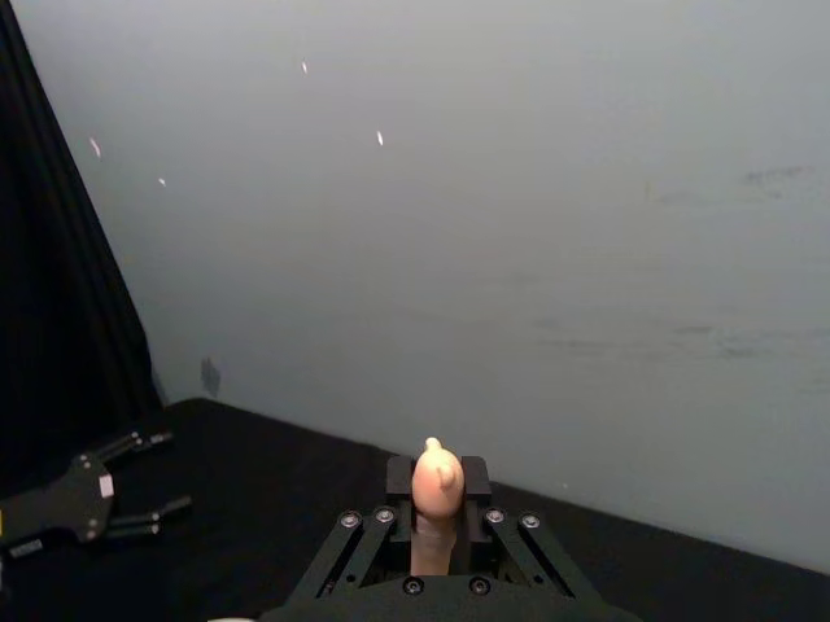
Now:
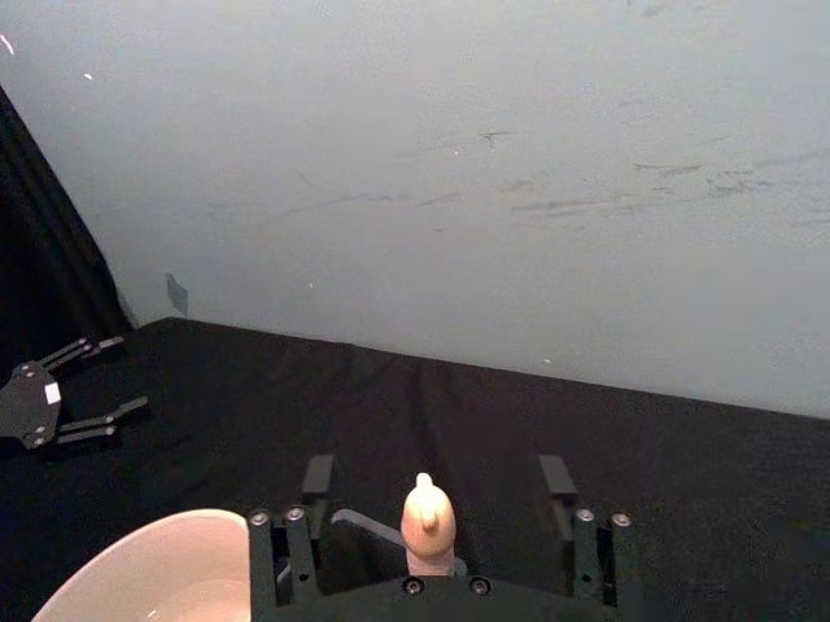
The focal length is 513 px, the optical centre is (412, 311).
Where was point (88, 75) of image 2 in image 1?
[162, 180]
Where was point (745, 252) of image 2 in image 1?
[753, 408]
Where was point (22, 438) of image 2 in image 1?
[76, 530]
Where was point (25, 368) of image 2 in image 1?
[83, 458]
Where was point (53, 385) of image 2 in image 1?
[107, 477]
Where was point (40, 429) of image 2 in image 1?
[93, 522]
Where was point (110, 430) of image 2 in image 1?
[156, 529]
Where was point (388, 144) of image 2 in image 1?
[429, 274]
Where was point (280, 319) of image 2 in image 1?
[308, 413]
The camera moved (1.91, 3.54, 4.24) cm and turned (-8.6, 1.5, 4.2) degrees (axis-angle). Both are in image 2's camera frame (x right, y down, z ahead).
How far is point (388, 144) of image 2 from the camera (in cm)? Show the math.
Same point in image 1: (429, 274)
Lens distortion: small
Without the rotation = (429, 274) rotated by (8.6, -1.5, -4.2) degrees = (410, 195)
Disparity in y = 195 - 144 = 51 px
Pixels from centre = 195 - 311 = -116 px
Depth = (focal length * move down - pixels from centre * move ahead) / disparity = (513 * 3.54 - (-116) * 4.24) / 51 = (1816.02 - (-491.84)) / 51 = 2307.86 / 51 = 45.3 cm
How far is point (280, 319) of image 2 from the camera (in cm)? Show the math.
Same point in image 1: (308, 413)
Lens distortion: small
Without the rotation = (308, 413) rotated by (8.6, -1.5, -4.2) degrees = (301, 343)
Disparity in y = 343 - 319 = 24 px
Pixels from centre = 343 - 311 = 32 px
Depth = (focal length * move down - pixels from centre * move ahead) / disparity = (513 * 3.54 - 32 * 4.24) / 24 = (1816.02 - 135.68) / 24 = 1680.34 / 24 = 70.0 cm
